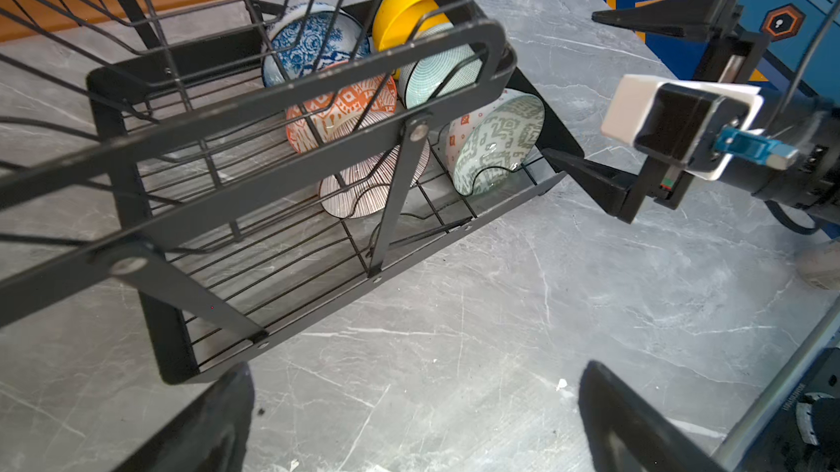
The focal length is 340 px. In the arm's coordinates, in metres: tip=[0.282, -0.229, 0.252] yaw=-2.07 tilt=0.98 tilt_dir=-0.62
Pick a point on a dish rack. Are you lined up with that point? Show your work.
Dish rack: pixel (238, 261)
Going straight down, the gripper lands at: (368, 386)
Error right in the picture ≈ -0.132 m
Error up in the picture ≈ 0.100 m
Picture right, in the arm's axes = (cos(yaw), sin(yaw)) = (cos(-2.07), sin(-2.07)) = (-0.479, -0.878)
Picture up, in the arm's axes = (-sin(yaw), cos(yaw)) = (0.878, -0.479)
Move = error right · picture right + error up · picture up = -0.132 · (-0.479, -0.878) + 0.100 · (0.878, -0.479) = (0.151, 0.068) m
Goal = tip + move = (0.282, -0.229) + (0.151, 0.068) = (0.433, -0.161) m
Length of the move = √(0.151² + 0.068²) = 0.166 m
Lined up (within 0.02 m)? 0.166 ≥ 0.02, so no
